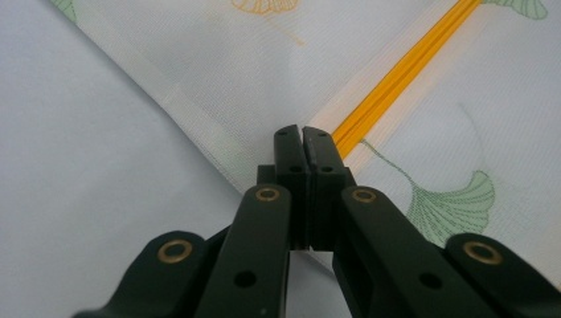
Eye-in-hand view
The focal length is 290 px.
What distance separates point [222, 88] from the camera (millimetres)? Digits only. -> 133
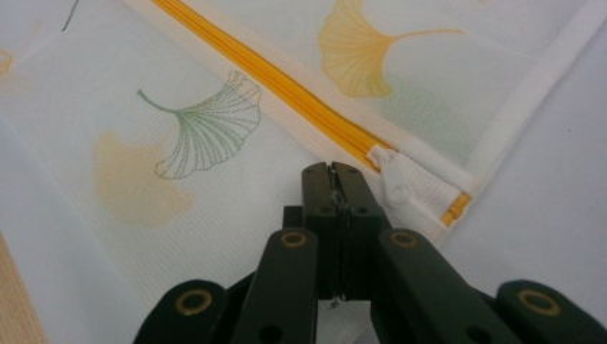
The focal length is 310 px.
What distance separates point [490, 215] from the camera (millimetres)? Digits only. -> 106
